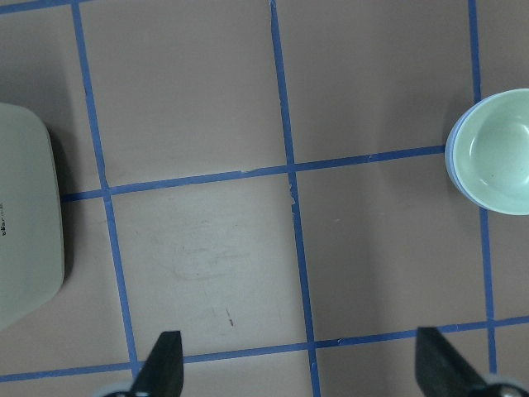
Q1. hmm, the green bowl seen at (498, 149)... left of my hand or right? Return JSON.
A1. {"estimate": "right"}

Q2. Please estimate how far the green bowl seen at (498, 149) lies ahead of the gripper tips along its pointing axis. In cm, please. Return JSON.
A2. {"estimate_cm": 33.6}

